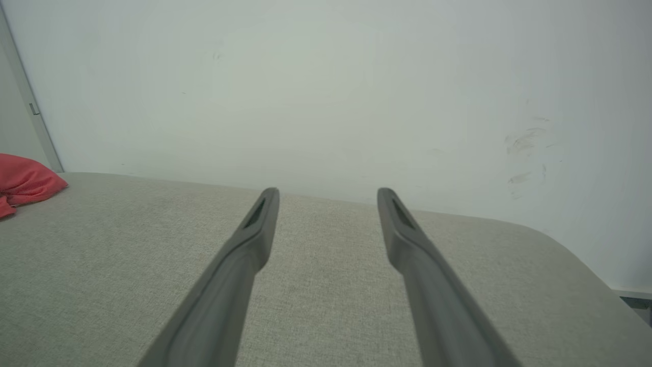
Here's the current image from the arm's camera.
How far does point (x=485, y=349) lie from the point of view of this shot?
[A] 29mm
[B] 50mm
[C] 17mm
[B] 50mm
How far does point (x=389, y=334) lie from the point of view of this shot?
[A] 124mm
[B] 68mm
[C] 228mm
[C] 228mm
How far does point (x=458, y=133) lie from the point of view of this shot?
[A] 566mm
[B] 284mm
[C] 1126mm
[A] 566mm
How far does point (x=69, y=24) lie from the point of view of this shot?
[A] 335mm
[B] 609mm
[B] 609mm
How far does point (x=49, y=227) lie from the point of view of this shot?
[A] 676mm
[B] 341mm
[B] 341mm
